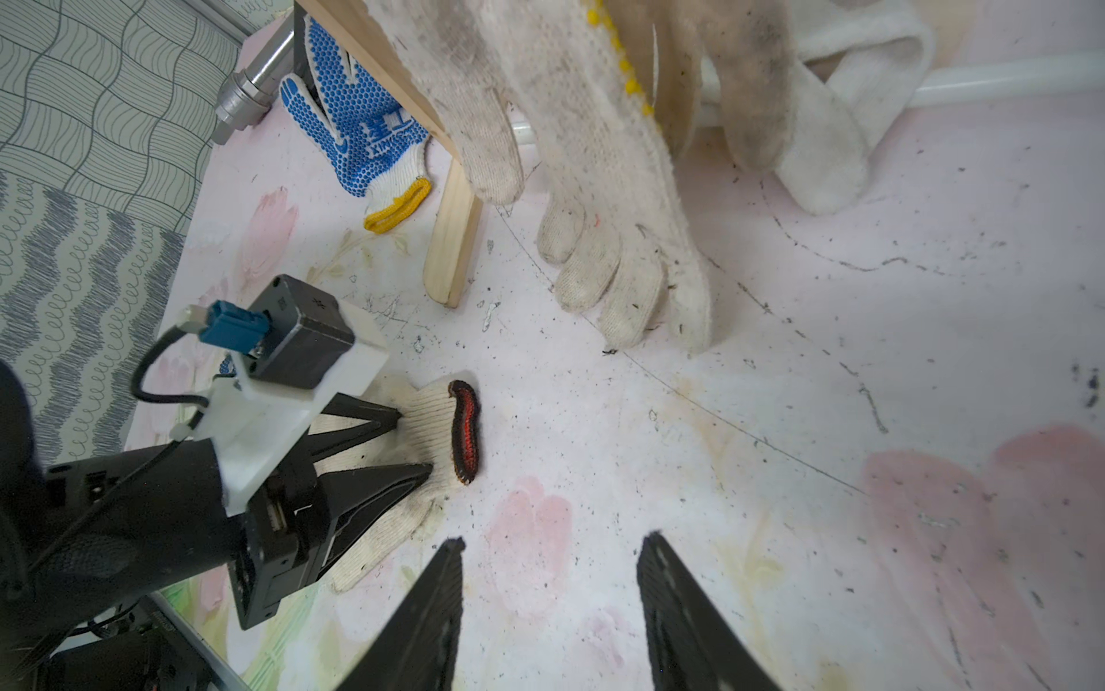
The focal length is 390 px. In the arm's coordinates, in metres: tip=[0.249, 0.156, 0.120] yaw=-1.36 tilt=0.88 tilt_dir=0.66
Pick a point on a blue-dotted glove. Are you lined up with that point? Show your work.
Blue-dotted glove: pixel (362, 128)
Going straight down, the gripper lands at: (654, 514)
Gap right in the picture ≈ -0.221 m
Gap up in the picture ≈ 0.281 m
Picture right, in the arm's axes = (cos(yaw), sin(yaw)) = (cos(-1.36), sin(-1.36)) = (0.209, -0.978)
Picture up, in the arm's axes = (-sin(yaw), cos(yaw)) = (0.978, 0.209)
Move = gap right × picture right + gap up × picture up = -0.221 × (0.209, -0.978) + 0.281 × (0.978, 0.209) = (0.229, 0.275) m
New position = tip + move = (0.249, 0.156) + (0.229, 0.275) = (0.478, 0.431) m
Length of the move = √(0.229² + 0.275²) = 0.358 m
Lined up (within 0.02 m)? 0.358 ≥ 0.02, so no
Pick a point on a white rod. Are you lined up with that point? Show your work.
White rod: pixel (1003, 82)
Going straight down, the gripper lands at: (654, 514)
Gap right in the picture ≈ 0.152 m
Gap up in the picture ≈ 0.158 m
Picture right, in the arm's axes = (cos(yaw), sin(yaw)) = (cos(-1.36), sin(-1.36)) = (0.209, -0.978)
Picture up, in the arm's axes = (-sin(yaw), cos(yaw)) = (0.978, 0.209)
Move = gap right × picture right + gap up × picture up = 0.152 × (0.209, -0.978) + 0.158 × (0.978, 0.209) = (0.186, -0.116) m
New position = tip + move = (0.249, 0.156) + (0.186, -0.116) = (0.435, 0.040) m
Length of the move = √(0.186² + (-0.116)²) = 0.219 m
Lined up (within 0.02 m)? 0.219 ≥ 0.02, so no
